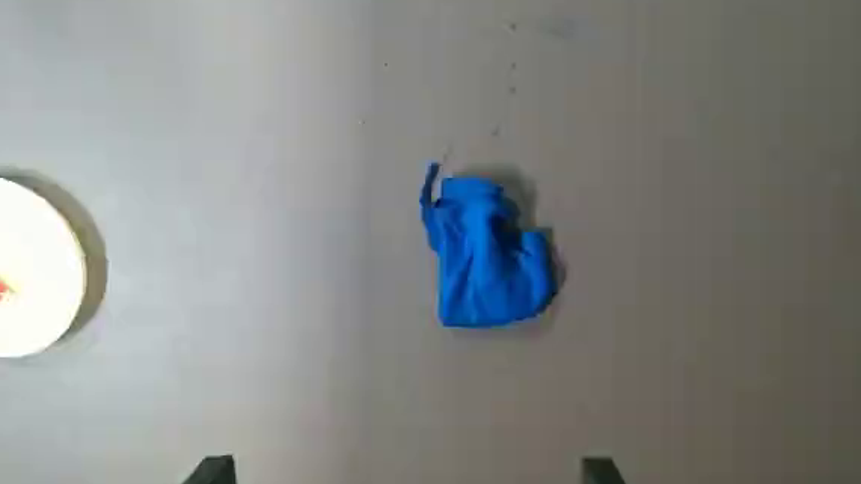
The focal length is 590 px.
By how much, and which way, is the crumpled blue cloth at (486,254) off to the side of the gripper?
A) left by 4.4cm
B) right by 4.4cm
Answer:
B)
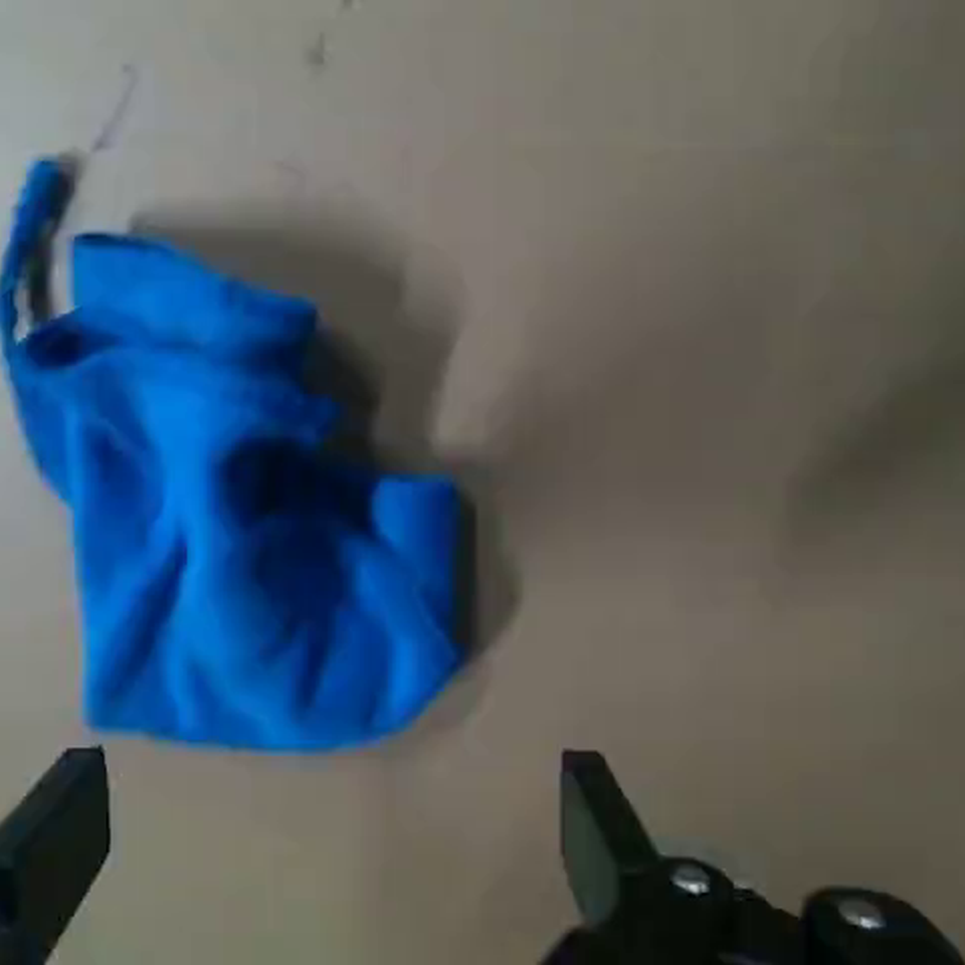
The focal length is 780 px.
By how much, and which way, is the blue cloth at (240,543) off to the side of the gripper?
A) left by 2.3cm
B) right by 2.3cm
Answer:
A)
